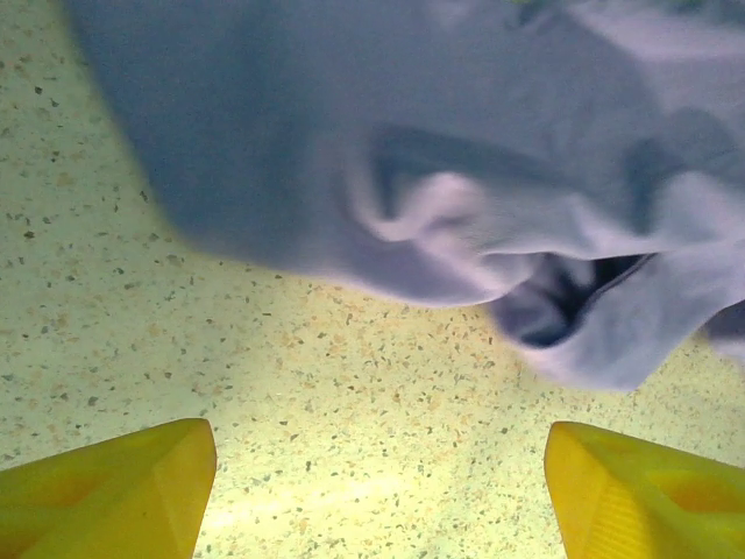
Check the distance from my fingertips to the wrinkled cloth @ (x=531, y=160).
=> 6.2 in
